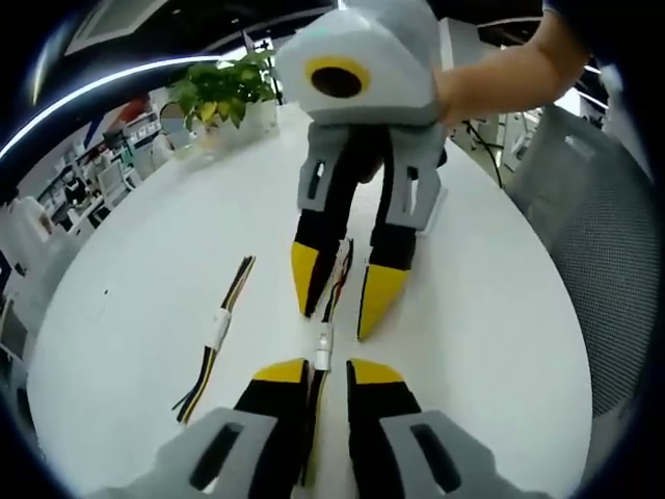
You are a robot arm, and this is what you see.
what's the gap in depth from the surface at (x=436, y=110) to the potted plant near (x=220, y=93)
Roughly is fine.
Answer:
32cm
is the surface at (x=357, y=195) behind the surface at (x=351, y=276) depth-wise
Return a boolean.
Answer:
true
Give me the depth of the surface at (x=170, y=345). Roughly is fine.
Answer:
14cm
